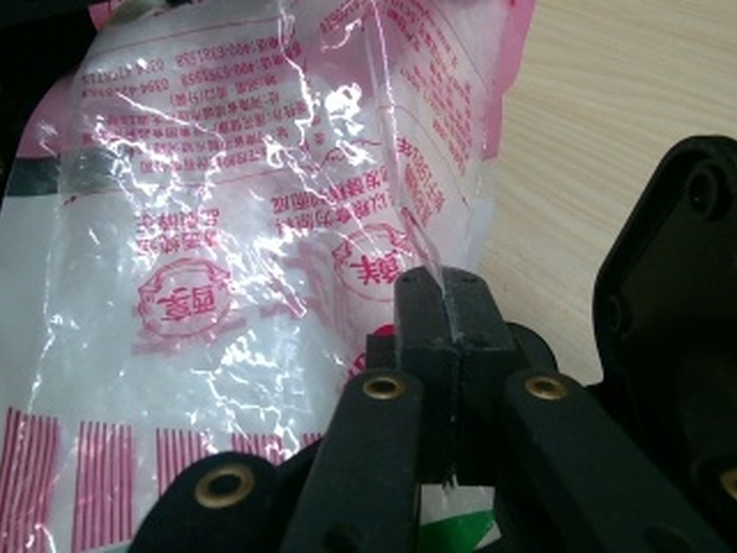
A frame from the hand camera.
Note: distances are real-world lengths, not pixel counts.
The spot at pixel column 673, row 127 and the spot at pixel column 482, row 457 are 27 cm apart.
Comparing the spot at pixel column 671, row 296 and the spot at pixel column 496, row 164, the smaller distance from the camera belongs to the spot at pixel column 671, row 296.
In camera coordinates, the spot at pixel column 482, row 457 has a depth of 8 cm.
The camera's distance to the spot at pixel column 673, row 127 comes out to 27 cm.
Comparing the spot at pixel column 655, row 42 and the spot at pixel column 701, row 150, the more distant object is the spot at pixel column 655, row 42.
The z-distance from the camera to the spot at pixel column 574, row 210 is 26 cm.
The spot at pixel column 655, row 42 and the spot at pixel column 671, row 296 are 28 cm apart.
